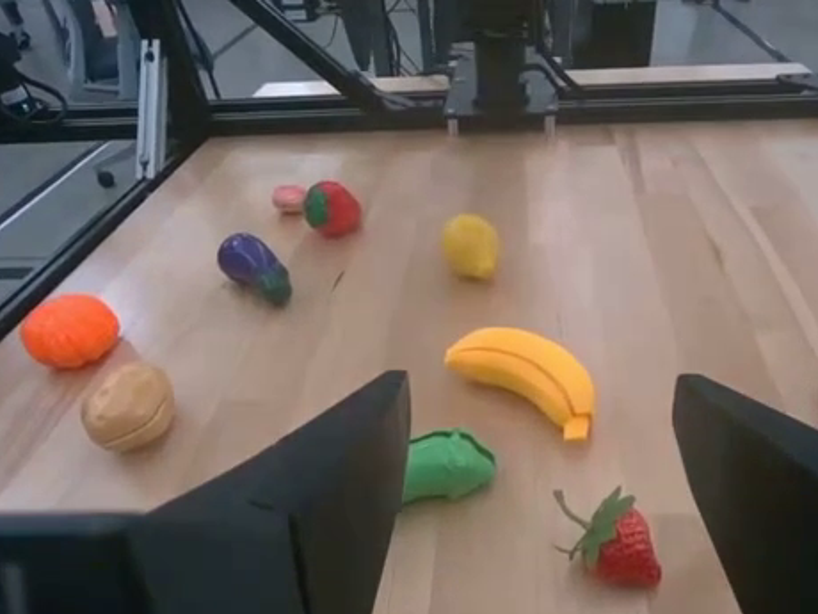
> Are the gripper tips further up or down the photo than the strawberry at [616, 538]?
In the photo, the gripper tips appear further up.
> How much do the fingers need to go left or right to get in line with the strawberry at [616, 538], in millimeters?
Best guess: 44 millimeters to the right.
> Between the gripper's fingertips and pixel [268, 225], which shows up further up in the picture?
Pixel [268, 225] is further up in the picture.
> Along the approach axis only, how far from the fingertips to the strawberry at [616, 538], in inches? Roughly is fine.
I'd say 4 inches.
